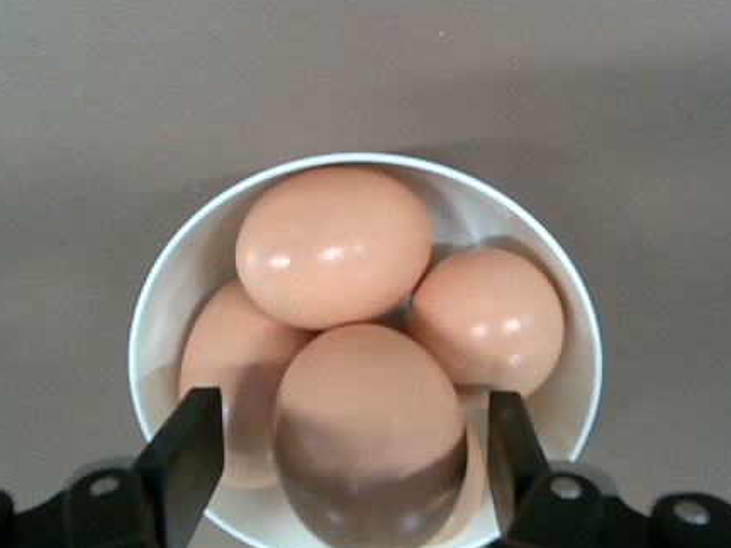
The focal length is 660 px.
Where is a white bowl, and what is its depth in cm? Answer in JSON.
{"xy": [472, 212], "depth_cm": 18.5}
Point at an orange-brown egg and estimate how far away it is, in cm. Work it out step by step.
Location: (487, 314)
Edge pixels: (441, 263), (542, 380)
Span in the image = √((542 - 441)² + (380 - 263)²) = 155 px
True span ≈ 3.9 cm
Distance from the camera = focal length · true span / span in the image = 660 · 3.9 / 155 = 16.6 cm
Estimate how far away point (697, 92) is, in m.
0.19
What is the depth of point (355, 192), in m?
0.16
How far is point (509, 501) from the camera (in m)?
0.12
